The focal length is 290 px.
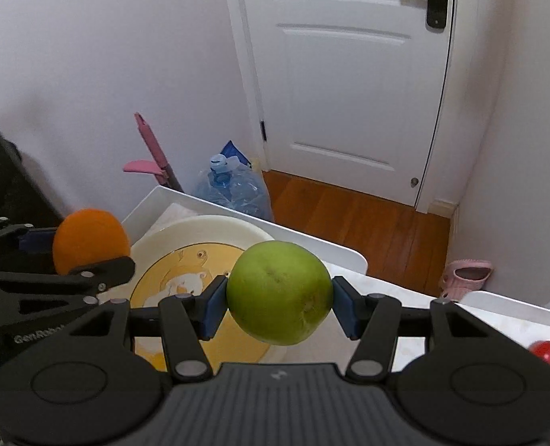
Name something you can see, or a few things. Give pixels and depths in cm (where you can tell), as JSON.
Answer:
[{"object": "water bottle", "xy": [234, 190]}, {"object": "pink dustpan handle", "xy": [150, 146], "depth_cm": 47.4}, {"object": "green apple", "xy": [280, 291], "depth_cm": 11.4}, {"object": "red cherry tomato", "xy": [544, 351]}, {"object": "orange", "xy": [90, 239], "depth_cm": 16.4}]

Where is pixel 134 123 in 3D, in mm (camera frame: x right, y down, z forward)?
(-424, -297, 794)

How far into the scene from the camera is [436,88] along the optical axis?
84.6 centimetres

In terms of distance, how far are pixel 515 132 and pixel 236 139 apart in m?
1.11

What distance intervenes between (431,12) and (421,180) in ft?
2.34

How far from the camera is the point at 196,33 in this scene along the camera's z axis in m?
0.87

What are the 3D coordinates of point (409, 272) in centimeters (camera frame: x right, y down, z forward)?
(53.7, 20.4, 110.3)

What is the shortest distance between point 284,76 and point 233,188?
546 mm

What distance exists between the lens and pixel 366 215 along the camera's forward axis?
1311mm

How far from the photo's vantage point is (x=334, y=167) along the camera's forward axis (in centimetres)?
135.6

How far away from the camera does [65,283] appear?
120 millimetres

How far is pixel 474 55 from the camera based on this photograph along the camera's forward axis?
0.68 metres

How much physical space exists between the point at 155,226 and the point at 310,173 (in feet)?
3.85

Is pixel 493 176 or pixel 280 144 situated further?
pixel 280 144

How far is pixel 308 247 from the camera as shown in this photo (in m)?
0.30

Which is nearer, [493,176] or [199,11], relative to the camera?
[493,176]

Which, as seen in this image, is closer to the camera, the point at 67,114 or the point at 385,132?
the point at 67,114

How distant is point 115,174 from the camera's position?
791 millimetres
